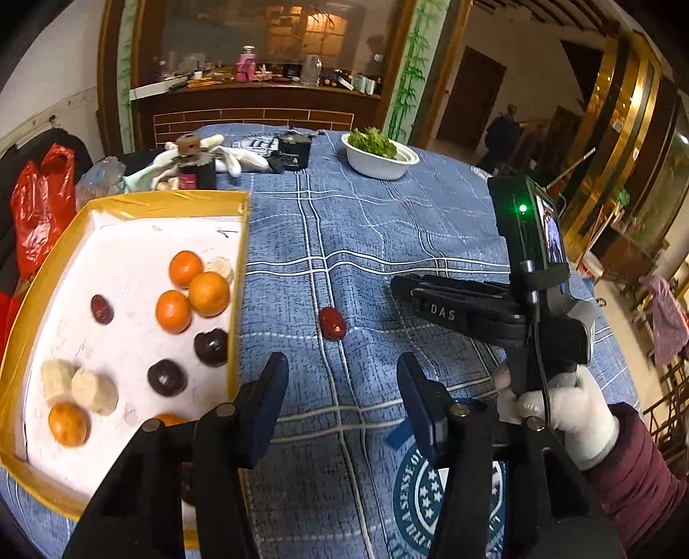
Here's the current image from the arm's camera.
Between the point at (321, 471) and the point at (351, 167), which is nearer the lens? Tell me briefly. Looks like the point at (321, 471).
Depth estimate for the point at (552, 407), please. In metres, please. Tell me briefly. Close to 0.116m.
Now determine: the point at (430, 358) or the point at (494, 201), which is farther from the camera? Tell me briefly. The point at (430, 358) is further away.
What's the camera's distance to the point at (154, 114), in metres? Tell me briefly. Roughly 0.795m.
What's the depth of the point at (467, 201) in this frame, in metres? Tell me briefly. Close to 0.471m.
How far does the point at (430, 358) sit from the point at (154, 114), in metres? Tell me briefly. 1.425m or so.
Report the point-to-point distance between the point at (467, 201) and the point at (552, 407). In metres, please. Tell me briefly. Somewhere around 0.450m.
